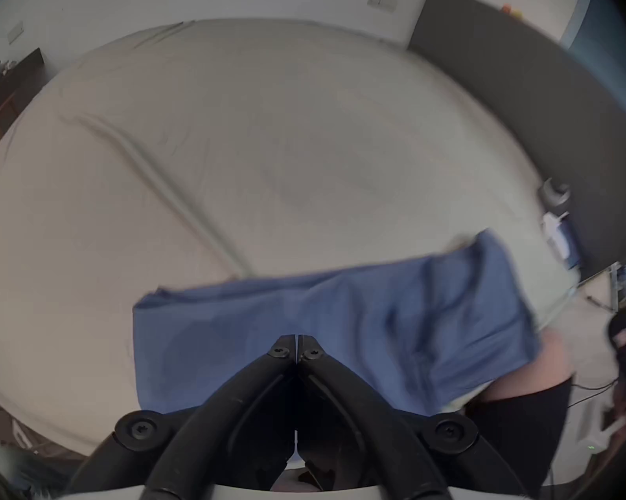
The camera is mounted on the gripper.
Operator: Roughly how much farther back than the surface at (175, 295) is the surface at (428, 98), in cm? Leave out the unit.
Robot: 26.6
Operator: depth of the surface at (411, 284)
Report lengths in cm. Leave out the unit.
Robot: 22.2
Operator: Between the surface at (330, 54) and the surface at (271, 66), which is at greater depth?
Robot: surface at (330, 54)
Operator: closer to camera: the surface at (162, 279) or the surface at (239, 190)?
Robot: surface at (162, 279)
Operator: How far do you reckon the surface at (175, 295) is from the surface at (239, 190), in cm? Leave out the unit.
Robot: 13.4
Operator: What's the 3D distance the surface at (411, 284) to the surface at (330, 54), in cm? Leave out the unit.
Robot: 67.3
